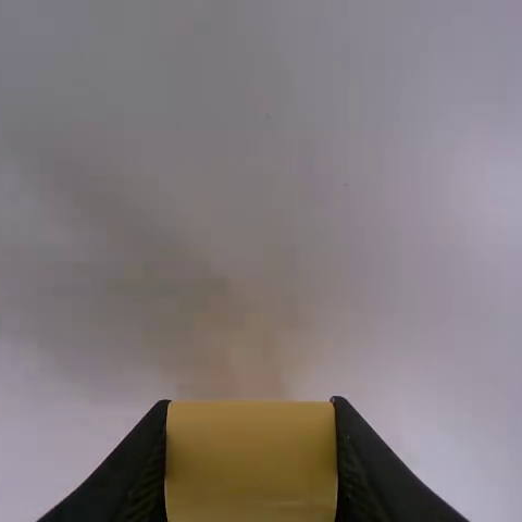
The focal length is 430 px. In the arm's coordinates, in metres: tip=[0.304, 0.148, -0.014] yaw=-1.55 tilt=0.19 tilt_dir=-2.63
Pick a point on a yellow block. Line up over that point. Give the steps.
Yellow block: pixel (251, 463)
Where the gripper would land: (250, 422)
Gap right in the picture ≈ -0.001 m
Gap up in the picture ≈ 0.006 m, after correcting for the viewing angle (in raw pixels, the point is below the landing spot)
Picture right, in the arm's axes = (cos(yaw), sin(yaw)) = (cos(-1.55), sin(-1.55)) = (0.021, -1.000)
Picture up, in the arm's axes = (-sin(yaw), cos(yaw)) = (1.000, 0.021)
Move = gap right × picture right + gap up × picture up = -0.001 × (0.021, -1.000) + 0.006 × (1.000, 0.021) = (0.006, 0.001) m
Goal = tip + move = (0.304, 0.148) + (0.006, 0.001) = (0.310, 0.149) m
Length of the move = √(0.006² + 0.001²) = 0.006 m
Lined up to begin with (within 0.02 m)? 0.006 < 0.02, so yes
